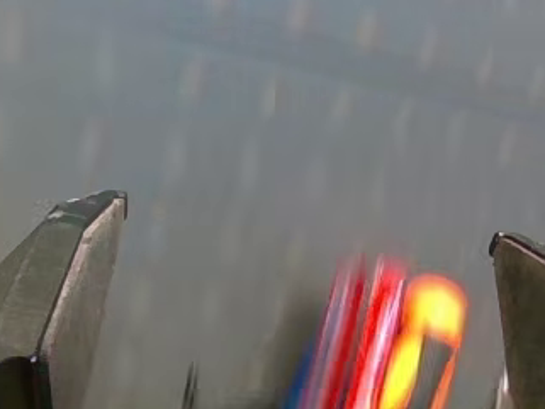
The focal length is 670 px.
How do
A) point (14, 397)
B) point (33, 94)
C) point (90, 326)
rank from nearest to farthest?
point (14, 397), point (90, 326), point (33, 94)

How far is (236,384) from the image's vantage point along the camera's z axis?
0.242 metres

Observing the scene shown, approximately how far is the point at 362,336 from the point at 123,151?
9.3cm

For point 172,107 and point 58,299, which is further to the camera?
point 172,107

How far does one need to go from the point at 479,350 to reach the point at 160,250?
15.0cm

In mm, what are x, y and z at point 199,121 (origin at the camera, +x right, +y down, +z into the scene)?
(-22, -25, 204)

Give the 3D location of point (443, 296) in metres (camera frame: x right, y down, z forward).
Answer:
(0.055, 0.030, 0.215)

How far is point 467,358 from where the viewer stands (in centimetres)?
28.4

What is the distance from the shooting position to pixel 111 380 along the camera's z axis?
0.729 ft

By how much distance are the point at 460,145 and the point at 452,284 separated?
0.058 metres

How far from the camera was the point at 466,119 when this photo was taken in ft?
0.790

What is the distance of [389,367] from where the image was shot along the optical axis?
0.676 ft

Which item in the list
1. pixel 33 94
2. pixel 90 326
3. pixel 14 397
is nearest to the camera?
pixel 14 397

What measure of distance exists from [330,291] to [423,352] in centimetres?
4.5

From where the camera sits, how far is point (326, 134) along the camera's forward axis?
222 mm

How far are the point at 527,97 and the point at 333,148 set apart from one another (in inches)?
3.17

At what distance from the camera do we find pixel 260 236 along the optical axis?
22.5 cm

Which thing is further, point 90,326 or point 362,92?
point 362,92

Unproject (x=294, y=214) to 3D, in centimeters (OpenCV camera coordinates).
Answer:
(0.7, 0.4, 22.7)

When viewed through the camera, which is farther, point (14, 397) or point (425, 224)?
point (425, 224)

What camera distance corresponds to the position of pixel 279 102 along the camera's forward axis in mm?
212

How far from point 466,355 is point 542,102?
0.357ft

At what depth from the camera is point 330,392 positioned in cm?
20.3
